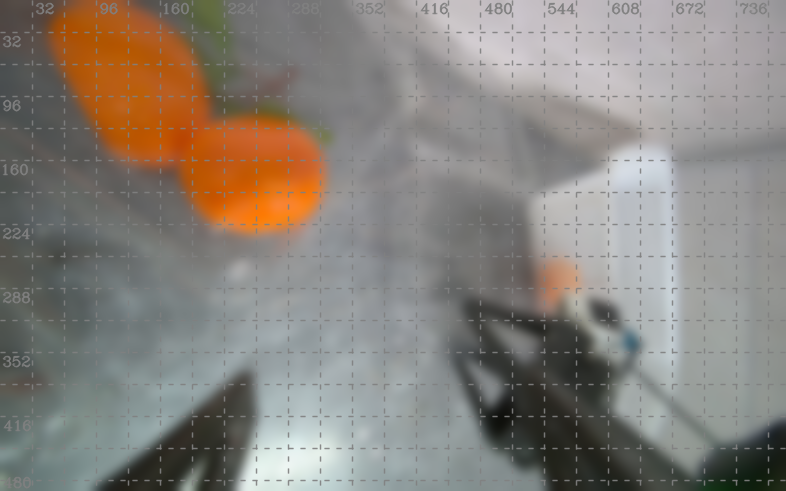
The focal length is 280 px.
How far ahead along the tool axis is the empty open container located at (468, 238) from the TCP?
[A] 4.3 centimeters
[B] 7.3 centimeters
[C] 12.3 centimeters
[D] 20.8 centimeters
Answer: [D]
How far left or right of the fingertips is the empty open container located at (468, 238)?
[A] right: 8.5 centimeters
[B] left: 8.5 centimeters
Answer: [A]
